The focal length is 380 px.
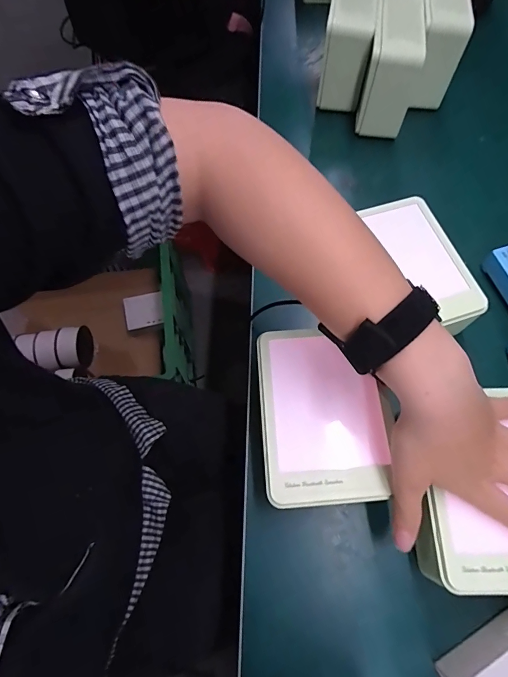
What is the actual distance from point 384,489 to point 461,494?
0.166ft

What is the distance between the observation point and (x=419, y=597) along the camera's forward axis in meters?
0.28

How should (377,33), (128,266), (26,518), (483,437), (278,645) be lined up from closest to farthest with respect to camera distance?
(483,437) → (278,645) → (26,518) → (377,33) → (128,266)

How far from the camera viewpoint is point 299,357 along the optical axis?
0.32 metres

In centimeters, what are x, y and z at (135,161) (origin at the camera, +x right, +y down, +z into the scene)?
(-6.0, -9.0, 19.7)

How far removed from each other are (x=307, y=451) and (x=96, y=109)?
279 mm

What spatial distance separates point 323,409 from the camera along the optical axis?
32.1 centimetres

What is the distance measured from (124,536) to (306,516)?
8.10 inches

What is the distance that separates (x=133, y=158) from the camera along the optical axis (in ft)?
0.64

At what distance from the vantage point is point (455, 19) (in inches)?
16.49

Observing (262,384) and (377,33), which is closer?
(262,384)

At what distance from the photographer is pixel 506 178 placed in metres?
0.50

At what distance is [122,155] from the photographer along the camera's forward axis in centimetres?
19.5

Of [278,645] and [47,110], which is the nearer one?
[47,110]

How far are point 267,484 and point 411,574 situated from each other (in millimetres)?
142

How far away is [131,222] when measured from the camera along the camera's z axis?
209mm

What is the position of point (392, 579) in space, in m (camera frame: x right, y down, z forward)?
(0.110, 0.191, 0.291)

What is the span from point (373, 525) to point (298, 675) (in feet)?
0.38

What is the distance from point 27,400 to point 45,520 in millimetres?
122

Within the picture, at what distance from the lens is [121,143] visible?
0.638 feet

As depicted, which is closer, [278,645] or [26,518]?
[278,645]

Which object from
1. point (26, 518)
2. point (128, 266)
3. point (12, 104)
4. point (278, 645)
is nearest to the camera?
point (12, 104)

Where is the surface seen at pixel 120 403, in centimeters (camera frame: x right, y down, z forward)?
(-16.0, 7.9, 46.1)
